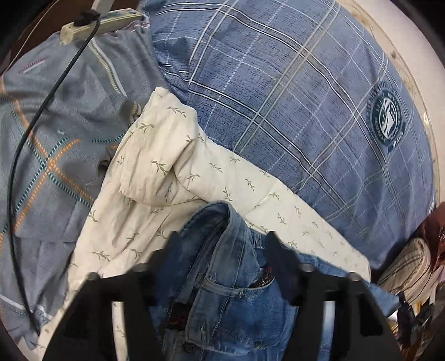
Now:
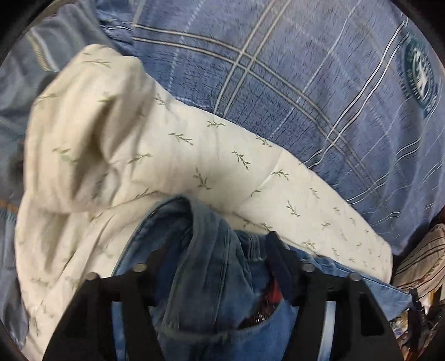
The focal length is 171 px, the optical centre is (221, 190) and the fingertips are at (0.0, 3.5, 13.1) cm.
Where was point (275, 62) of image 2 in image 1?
[277, 122]
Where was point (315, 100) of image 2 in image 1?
[300, 147]
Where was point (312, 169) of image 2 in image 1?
[296, 193]
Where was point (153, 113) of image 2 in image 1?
[198, 148]
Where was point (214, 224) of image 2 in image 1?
[238, 220]
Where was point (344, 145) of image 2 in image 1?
[319, 177]
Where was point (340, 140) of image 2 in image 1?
[317, 173]
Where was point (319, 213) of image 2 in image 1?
[301, 224]
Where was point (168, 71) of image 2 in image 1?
[206, 117]
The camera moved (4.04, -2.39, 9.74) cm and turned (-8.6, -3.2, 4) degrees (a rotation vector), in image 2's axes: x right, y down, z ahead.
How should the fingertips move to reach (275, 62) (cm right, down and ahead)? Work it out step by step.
Same point in image 1: (277, 122)
Lens distortion: too large to triangulate
Estimated depth ≈ 13.7 cm
Right of the camera ≈ 5.7 cm
Down from the camera ≈ -13.6 cm
Offset = (right, down, depth) − fingertips = (5.7, -13.6, 13.7) − (0.0, 3.5, 13.1) = (5.7, -17.1, 0.6) cm
Between the fingers? no
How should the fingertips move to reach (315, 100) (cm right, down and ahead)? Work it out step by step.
Same point in image 1: (300, 147)
Lens distortion: too large to triangulate
Estimated depth ≈ 15.6 cm
Right of the camera ≈ 10.9 cm
Down from the camera ≈ -10.5 cm
Offset = (right, down, depth) − fingertips = (10.9, -10.5, 15.6) − (0.0, 3.5, 13.1) = (10.9, -14.0, 2.5) cm
Between the fingers? no
